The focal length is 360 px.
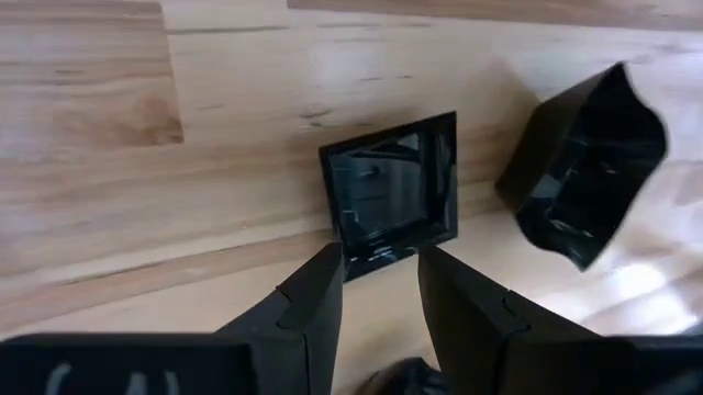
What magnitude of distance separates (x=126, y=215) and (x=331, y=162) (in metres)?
0.077

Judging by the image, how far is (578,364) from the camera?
0.044m

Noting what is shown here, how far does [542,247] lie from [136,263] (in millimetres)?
190

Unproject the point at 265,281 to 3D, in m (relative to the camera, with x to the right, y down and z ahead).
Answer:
(-0.040, 0.037, 0.163)

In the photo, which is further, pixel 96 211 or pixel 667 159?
pixel 667 159

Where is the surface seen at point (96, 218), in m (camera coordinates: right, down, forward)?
(-0.091, 0.007, 0.124)

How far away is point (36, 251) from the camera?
0.120 metres

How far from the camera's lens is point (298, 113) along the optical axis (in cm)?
14.1

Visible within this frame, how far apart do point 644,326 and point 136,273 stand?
1.564ft

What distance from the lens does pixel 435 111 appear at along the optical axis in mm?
168

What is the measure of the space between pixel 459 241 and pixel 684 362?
0.573 feet

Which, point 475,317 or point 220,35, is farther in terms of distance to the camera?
point 220,35

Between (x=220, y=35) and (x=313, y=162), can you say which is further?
(x=313, y=162)

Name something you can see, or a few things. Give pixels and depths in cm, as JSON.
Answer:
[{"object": "small square glossy black plate", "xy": [391, 192], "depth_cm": 15.6}, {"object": "deeper black plate", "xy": [581, 165], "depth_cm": 20.7}]

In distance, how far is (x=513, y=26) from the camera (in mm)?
169

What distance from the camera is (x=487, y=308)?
0.220 ft

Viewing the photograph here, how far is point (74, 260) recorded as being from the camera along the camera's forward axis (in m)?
0.126

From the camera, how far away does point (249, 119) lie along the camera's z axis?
13.4 centimetres
